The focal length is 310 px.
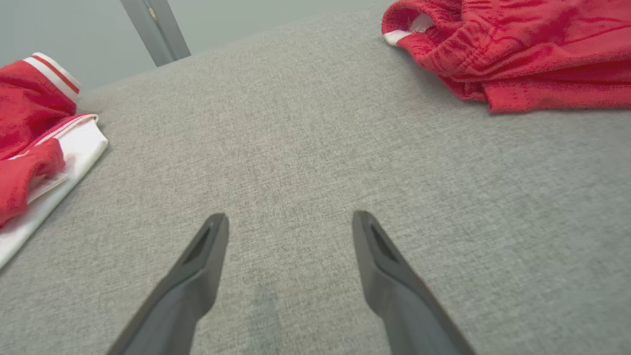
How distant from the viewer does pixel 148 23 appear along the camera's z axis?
0.563 metres

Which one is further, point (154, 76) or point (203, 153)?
point (154, 76)

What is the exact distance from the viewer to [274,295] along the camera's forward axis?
0.401ft

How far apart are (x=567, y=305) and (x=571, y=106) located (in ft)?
0.353

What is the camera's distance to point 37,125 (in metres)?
0.219

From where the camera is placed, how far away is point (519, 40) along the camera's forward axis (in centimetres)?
16.3

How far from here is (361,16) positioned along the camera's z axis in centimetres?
31.2

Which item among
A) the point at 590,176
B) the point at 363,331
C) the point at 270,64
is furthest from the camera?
the point at 270,64

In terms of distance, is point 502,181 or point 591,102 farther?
point 591,102

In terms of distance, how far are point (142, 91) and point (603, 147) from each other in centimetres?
32.0

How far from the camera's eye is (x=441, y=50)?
0.169m

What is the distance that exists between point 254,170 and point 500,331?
4.97 inches

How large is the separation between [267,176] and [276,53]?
0.154 meters

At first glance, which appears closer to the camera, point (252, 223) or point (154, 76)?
point (252, 223)

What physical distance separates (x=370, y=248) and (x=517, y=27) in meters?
0.144

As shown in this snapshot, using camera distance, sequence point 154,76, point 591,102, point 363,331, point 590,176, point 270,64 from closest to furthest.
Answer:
point 363,331 < point 590,176 < point 591,102 < point 270,64 < point 154,76

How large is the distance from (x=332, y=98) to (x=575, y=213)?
0.135m

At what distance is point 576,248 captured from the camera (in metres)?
0.124

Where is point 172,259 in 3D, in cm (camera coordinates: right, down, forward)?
(-6.6, 3.8, 13.7)

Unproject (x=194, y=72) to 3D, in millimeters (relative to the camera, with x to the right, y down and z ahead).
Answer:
(-112, -97, 285)

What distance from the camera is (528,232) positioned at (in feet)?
0.428

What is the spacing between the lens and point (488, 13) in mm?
173

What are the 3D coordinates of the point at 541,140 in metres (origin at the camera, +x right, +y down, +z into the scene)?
(0.107, -0.017, 0.162)
